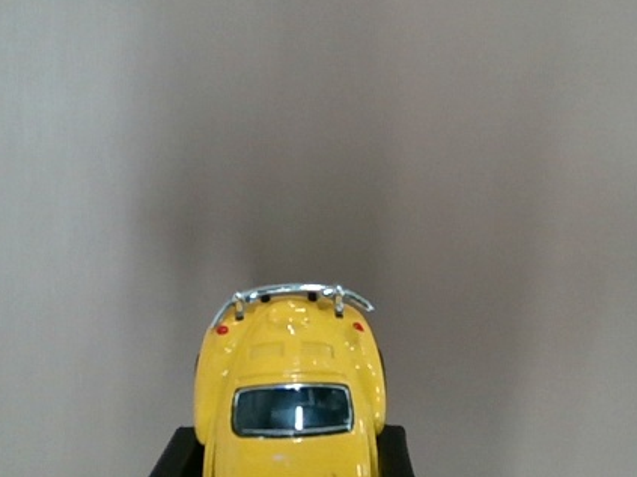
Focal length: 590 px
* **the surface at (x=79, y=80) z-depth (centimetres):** 26.7
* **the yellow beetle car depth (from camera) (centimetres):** 12.1
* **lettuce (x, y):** Not in the image.
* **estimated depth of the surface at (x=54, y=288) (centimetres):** 27.8
